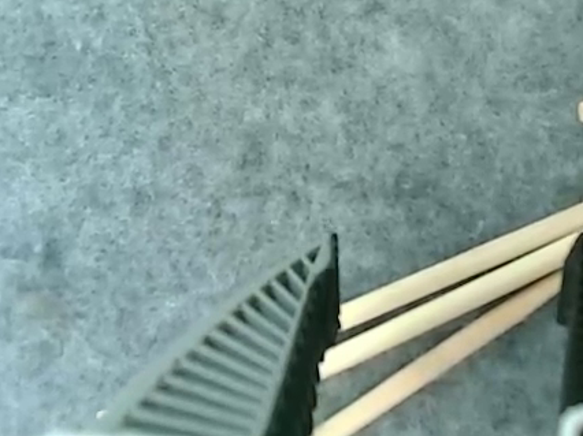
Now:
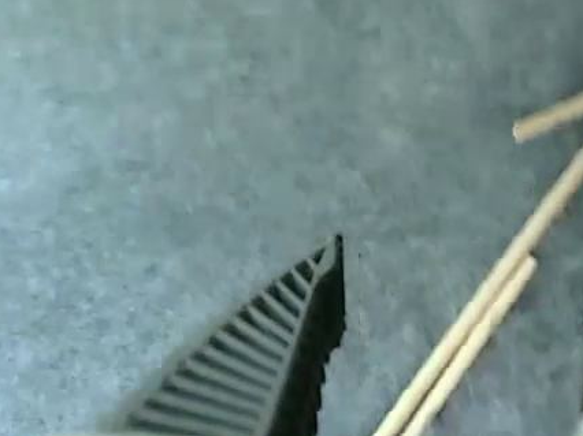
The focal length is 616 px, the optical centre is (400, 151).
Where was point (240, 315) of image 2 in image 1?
on the gripper
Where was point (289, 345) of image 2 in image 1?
on the gripper
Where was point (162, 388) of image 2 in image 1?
on the gripper
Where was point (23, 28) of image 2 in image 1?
out of view
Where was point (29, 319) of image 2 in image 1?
out of view
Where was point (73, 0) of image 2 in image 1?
out of view
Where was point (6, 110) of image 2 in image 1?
out of view
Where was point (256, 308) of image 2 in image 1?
on the gripper
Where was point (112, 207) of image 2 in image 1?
out of view
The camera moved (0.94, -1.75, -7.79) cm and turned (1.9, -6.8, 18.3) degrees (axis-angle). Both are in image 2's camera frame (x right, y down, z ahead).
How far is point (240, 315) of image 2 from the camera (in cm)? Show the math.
In image 1: it moves with the camera, so can't triangulate
Depth by eye: about 10.0 cm
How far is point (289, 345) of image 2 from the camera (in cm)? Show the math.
In image 1: it moves with the camera, so can't triangulate
Depth by eye: about 9.3 cm
